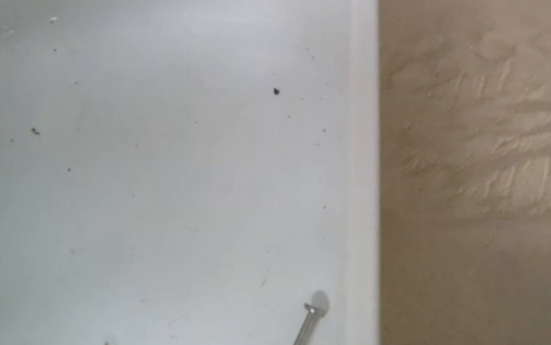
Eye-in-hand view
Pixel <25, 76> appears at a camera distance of 19.8 cm.
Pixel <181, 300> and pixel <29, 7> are 11.8 cm apart.
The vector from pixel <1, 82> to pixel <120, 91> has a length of 4.9 cm.
